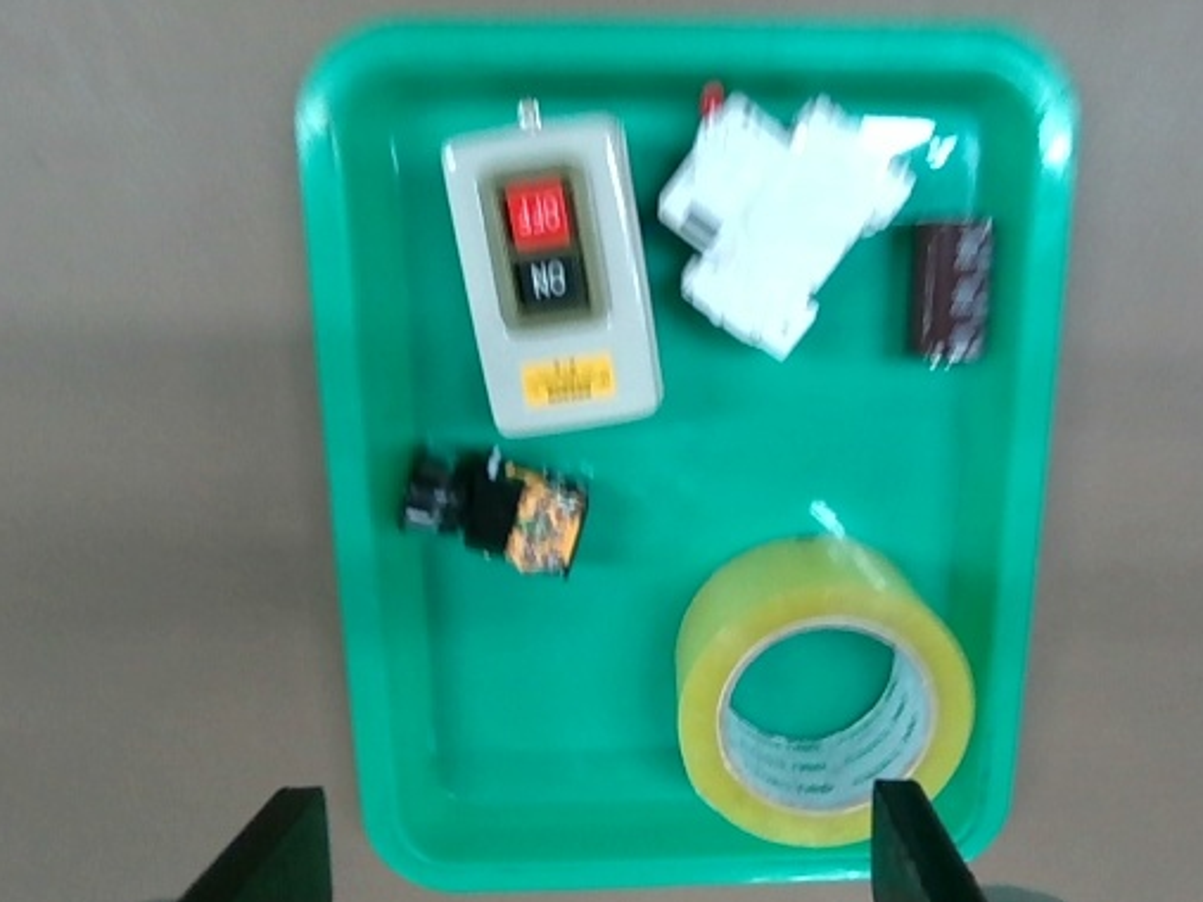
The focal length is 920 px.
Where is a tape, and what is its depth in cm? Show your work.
Position in the image: (788, 789)
Opposite edges: (686, 770), (931, 615)
Span in the image = √((931 - 686)² + (770 - 615)²) = 290 px
Physical span ≈ 10.7 cm
Depth = focal length · physical span / span in the image = 920 · 10.7 / 290 = 33.9 cm
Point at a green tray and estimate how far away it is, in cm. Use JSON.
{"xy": [516, 699], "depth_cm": 38.7}
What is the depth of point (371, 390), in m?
0.33
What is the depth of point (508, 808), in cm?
39.8
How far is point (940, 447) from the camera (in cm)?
36.5
